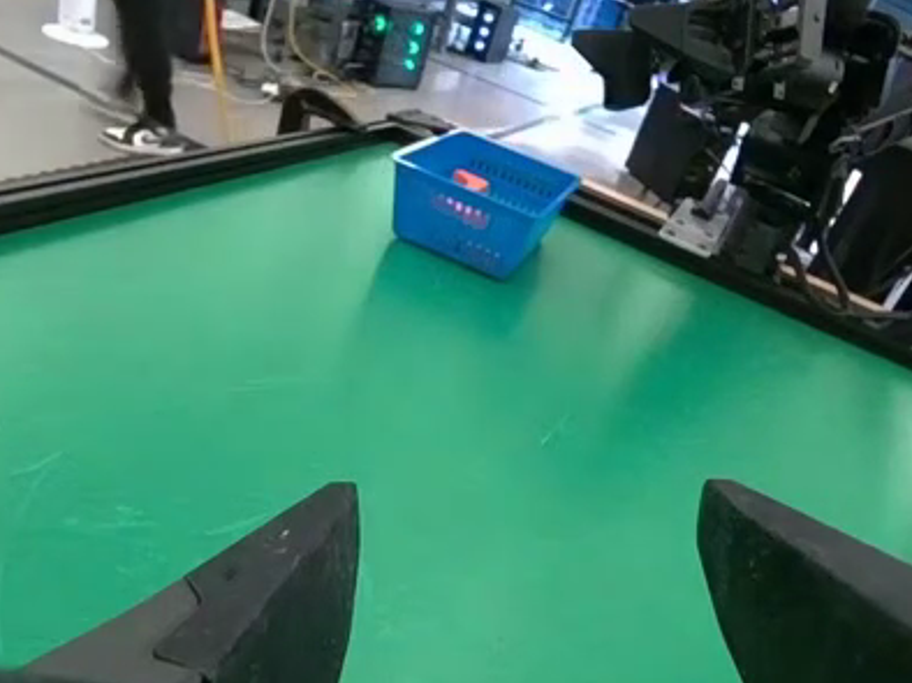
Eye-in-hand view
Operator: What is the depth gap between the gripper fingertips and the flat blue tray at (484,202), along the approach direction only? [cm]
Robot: Approx. 41.5 centimeters.
